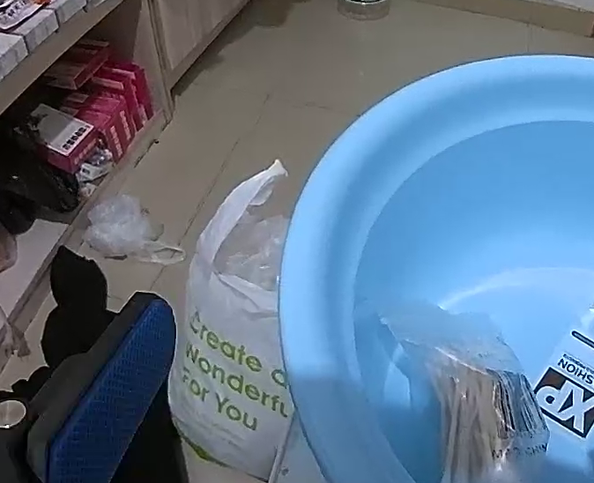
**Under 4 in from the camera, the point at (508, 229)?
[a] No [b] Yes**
a

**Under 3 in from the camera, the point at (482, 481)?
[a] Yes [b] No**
b

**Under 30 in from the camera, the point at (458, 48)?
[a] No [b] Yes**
a

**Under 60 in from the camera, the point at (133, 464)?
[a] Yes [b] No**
a

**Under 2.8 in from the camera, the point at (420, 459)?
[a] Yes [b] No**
b

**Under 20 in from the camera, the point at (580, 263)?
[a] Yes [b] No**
a

